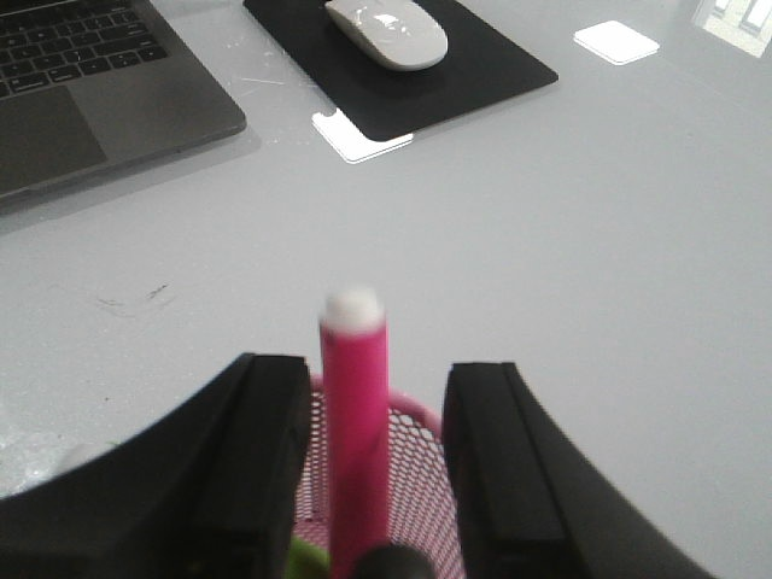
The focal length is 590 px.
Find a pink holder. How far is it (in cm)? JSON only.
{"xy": [422, 503], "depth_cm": 18.9}
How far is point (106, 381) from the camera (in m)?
0.254
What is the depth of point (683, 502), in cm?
23.7
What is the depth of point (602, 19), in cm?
50.6
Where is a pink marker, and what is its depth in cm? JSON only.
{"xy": [352, 328], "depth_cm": 11.2}
